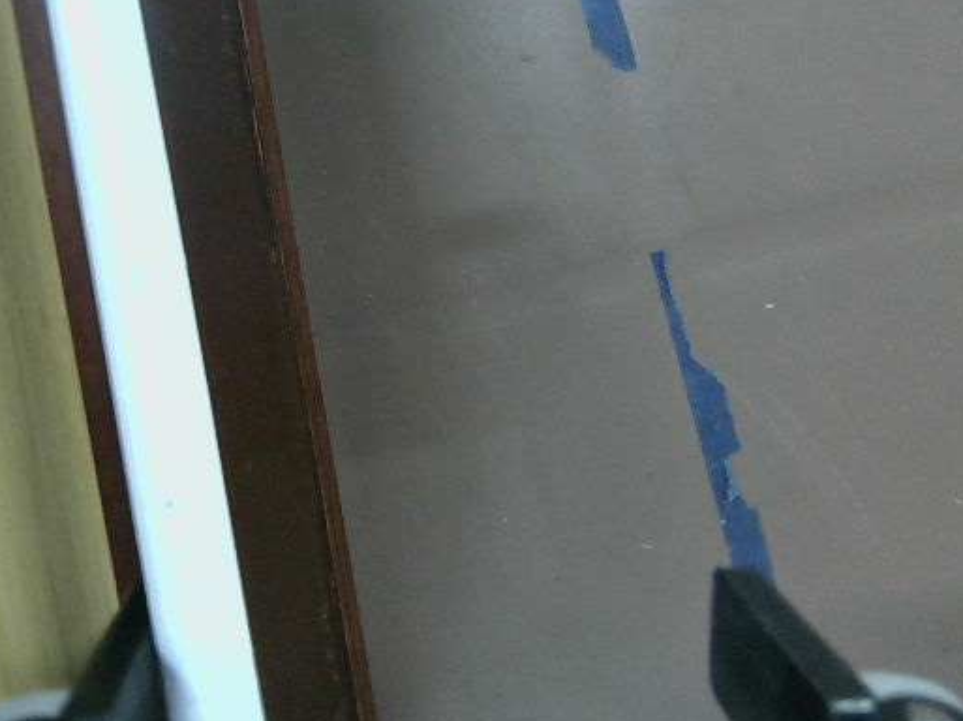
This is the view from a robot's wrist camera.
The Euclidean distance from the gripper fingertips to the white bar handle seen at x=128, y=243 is 3.5 in.
